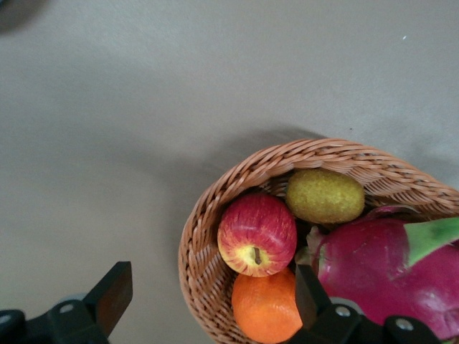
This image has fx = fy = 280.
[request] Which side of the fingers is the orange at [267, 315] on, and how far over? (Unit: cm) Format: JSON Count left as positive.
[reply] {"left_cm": -4.1}
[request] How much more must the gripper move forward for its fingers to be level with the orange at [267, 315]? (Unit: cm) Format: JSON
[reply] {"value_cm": 7.4}
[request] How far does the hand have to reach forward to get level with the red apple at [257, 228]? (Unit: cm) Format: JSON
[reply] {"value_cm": 5.8}
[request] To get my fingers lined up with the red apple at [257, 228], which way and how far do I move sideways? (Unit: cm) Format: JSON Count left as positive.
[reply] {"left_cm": -3.0}
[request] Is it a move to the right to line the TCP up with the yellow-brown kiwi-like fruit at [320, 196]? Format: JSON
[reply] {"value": true}
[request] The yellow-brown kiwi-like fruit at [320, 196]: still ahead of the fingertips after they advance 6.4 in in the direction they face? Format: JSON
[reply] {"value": false}
